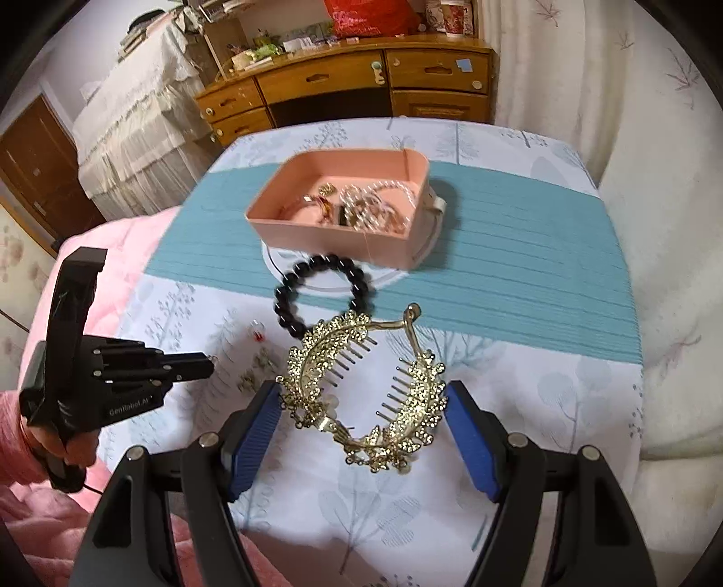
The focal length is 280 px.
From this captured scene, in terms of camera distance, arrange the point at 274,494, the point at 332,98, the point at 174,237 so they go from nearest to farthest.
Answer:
1. the point at 274,494
2. the point at 174,237
3. the point at 332,98

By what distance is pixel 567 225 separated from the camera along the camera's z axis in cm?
23.9

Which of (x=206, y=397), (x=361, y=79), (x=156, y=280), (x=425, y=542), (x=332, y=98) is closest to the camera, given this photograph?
(x=425, y=542)

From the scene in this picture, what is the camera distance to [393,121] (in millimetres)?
381

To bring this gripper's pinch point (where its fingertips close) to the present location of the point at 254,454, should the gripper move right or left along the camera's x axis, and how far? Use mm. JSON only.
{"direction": "left", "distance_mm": 39}

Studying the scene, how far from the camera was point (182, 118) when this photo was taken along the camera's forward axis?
82.7 centimetres

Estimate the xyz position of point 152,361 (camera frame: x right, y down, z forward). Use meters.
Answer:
(-0.179, 0.043, 0.182)

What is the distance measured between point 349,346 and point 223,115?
1285 millimetres

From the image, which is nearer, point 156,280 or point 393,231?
point 393,231

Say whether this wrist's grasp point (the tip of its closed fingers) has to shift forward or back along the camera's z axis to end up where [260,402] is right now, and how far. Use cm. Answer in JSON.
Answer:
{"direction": "back", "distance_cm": 3.3}

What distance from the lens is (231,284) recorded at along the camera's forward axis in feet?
0.926

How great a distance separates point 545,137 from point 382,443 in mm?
502

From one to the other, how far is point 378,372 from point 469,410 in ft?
0.409

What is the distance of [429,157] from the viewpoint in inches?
12.58

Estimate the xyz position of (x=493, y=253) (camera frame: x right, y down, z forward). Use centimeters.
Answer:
(12.5, -5.6, 24.0)

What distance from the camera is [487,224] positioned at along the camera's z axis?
0.256m

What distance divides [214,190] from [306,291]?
0.979 feet

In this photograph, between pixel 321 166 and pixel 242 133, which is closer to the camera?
pixel 321 166

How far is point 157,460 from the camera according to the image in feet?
0.203

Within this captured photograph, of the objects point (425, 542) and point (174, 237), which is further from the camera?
point (174, 237)

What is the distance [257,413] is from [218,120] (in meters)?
1.331

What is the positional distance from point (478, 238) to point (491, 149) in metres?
0.185

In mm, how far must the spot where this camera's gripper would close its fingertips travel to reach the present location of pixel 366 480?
101

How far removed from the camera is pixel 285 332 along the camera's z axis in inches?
9.55

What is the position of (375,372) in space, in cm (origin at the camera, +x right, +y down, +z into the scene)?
(1.0, 4.8, 21.3)

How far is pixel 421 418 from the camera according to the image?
0.111 m

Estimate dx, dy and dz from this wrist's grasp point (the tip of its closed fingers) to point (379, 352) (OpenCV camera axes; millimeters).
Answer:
(12, -4, 90)
